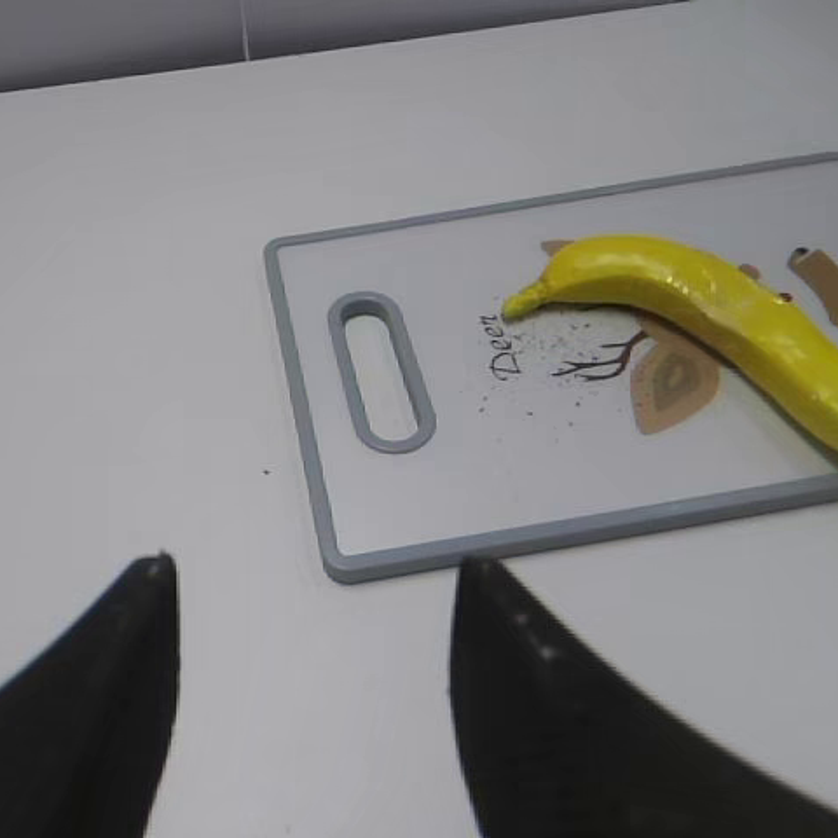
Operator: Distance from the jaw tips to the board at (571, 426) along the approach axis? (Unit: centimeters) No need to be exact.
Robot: Around 28 cm forward.
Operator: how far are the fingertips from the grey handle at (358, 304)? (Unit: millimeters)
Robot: Estimated at 368 mm.
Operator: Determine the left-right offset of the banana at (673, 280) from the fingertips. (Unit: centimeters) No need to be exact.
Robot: My estimate is 18 cm to the right.
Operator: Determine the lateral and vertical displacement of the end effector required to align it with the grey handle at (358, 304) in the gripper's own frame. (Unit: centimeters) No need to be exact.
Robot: Shift 3 cm to the right and 5 cm down.
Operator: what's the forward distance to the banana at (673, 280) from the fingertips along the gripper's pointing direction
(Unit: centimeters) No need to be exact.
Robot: Close to 32 cm.
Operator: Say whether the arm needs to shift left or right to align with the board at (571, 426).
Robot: Looks like right.
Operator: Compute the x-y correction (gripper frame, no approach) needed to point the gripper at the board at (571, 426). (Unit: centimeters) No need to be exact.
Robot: The alignment correction needed for the board at (571, 426) in the end effector's frame is 13 cm to the right and 9 cm down.
